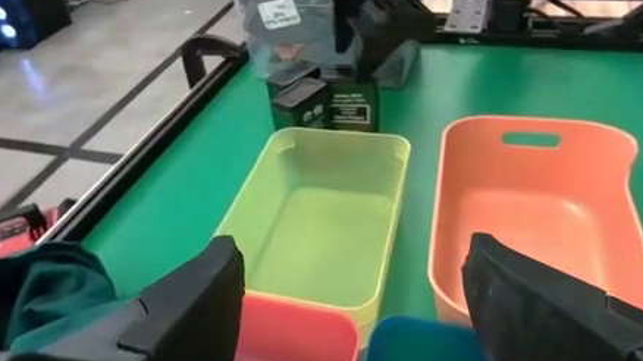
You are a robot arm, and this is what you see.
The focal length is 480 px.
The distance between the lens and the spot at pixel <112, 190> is 49.3 cm.
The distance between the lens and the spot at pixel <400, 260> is 40.2 cm.
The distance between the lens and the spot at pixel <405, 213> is 44.5 cm.
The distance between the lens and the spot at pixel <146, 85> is 267.0 cm.
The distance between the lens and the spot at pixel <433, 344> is 28.6 cm.
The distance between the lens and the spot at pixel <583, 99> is 56.0 cm.
